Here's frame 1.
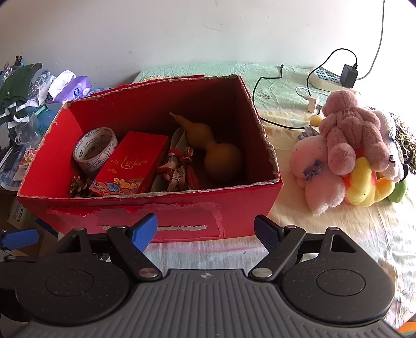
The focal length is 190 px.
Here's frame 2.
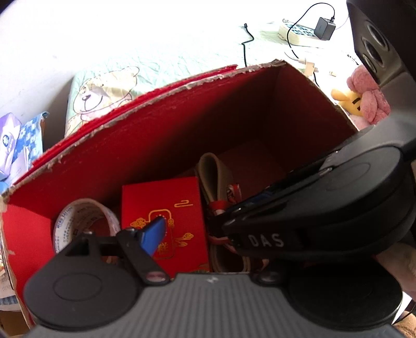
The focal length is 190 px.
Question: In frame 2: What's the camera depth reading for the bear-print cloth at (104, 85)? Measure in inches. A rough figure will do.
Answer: 12 inches

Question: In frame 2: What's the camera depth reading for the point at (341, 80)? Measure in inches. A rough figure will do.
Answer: 14 inches

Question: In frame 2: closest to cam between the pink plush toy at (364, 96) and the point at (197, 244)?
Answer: the point at (197, 244)

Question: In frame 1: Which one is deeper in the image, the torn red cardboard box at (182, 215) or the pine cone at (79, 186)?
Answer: the pine cone

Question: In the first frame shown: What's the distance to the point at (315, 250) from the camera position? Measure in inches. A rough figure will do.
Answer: 3 inches

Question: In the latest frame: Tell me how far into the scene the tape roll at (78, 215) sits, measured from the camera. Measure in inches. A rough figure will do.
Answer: 7 inches

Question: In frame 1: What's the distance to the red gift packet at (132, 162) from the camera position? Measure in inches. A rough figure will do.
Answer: 11 inches

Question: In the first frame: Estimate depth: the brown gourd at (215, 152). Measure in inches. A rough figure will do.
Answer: 11 inches

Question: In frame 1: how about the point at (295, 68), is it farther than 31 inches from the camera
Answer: no

